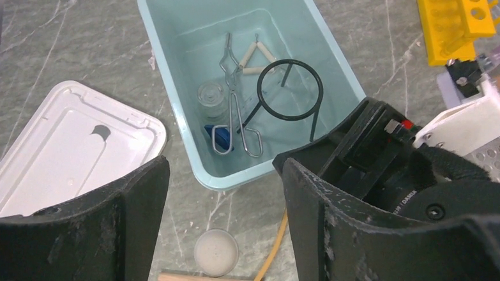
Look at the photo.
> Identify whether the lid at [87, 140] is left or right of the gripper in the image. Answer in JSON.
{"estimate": "left"}
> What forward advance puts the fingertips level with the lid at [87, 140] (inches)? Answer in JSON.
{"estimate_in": 7.4}
